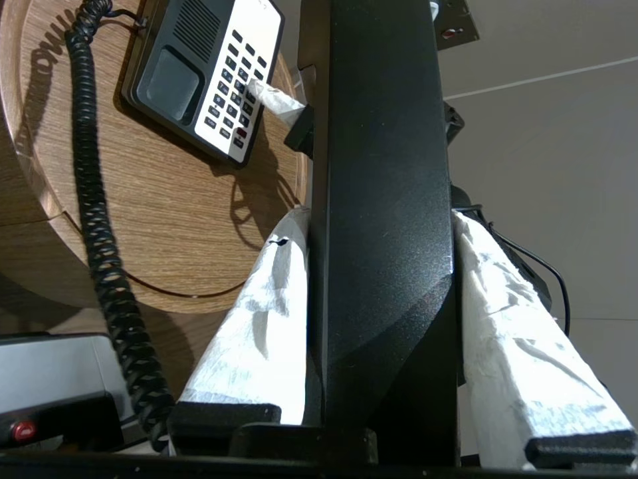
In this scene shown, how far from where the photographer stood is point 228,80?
0.474 m

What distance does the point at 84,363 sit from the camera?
697 millimetres

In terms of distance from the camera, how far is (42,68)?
35.7 cm

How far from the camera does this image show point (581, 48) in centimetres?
78.7

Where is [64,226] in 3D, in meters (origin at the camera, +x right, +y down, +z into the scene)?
(-0.204, -0.010, 0.356)

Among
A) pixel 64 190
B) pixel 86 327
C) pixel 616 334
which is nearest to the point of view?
pixel 64 190

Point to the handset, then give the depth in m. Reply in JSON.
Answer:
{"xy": [381, 167], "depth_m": 0.115}

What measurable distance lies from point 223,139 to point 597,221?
26.62 inches

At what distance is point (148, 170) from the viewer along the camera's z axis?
1.466 feet

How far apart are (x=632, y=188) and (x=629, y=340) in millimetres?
268

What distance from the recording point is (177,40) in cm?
41.9

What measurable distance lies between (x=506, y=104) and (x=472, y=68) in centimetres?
12.0

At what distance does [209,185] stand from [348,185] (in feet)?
1.412

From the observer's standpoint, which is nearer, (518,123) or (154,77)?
(154,77)

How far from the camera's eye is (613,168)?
29.93 inches

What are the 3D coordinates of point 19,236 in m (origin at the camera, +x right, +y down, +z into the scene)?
(-0.247, -0.002, 0.367)

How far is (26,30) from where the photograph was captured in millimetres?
347

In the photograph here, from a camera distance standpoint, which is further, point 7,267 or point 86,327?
point 86,327
